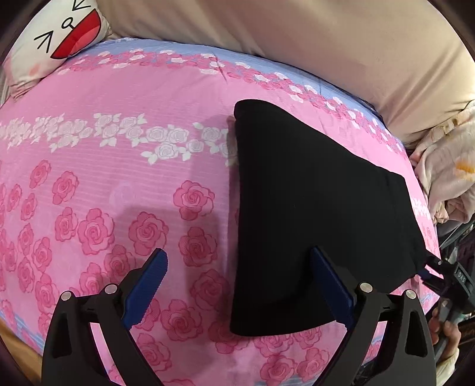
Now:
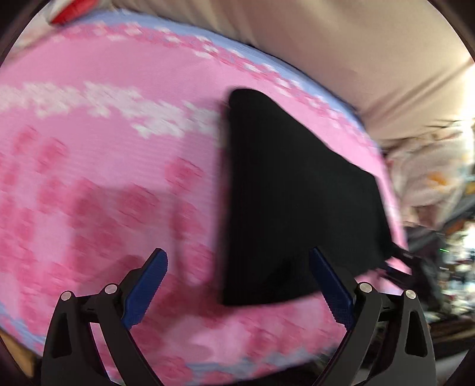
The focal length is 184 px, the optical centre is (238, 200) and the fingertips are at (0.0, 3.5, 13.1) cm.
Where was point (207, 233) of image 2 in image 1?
[219, 258]
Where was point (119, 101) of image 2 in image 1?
[126, 129]
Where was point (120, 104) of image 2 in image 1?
[128, 132]
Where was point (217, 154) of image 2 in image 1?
[227, 173]
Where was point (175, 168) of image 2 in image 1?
[184, 192]
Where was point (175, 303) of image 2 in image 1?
[187, 330]
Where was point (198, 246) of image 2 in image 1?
[210, 272]
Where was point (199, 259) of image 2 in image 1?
[211, 286]
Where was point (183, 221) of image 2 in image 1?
[194, 247]
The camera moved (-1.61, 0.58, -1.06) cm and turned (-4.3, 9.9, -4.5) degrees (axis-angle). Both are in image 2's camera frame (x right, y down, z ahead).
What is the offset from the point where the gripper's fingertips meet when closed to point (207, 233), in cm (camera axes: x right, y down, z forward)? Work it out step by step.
Same point in image 1: (219, 258)
Lens distortion: small
Without the rotation = (219, 258) rotated by (4.3, -9.9, 4.5) degrees = (183, 242)
Shift in x = 183 - 207 = -24 px
Pixels from centre = 183 - 238 = -55 px
Depth = (focal length · move right - pixels from centre · move ahead) / shift = (184 · (-1.61) - (-55) · (-1.06)) / (-24) = (-296.24 - 58.3) / (-24) = -354.54 / (-24) = 14.8 cm
Right of the camera = (x - centre x) · depth / focal length = (207 - 238) · 14.8 / 184 = -2.5 cm
Down from the camera = (y - centre y) · depth / focal length = (233 - 200) · 14.8 / 184 = 2.7 cm
From the fingertips = (right, down, depth) - fingertips = (-2.5, 2.7, 14.8) - (0.0, 3.5, 13.1) = (-2.5, -0.8, 1.7) cm
Between the fingers? no
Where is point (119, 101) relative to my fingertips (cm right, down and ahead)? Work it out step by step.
Same point in image 1: (126, 129)
Lens distortion: too large to triangulate
Depth ≈ 14.9 cm
Right of the camera ≈ -13.2 cm
Down from the camera ≈ -11.0 cm
From the fingertips = (right, down, depth) - fingertips = (-13.2, -11.0, 14.9) - (0.0, 3.5, 13.1) = (-13.2, -14.5, 1.8) cm
Between the fingers? no
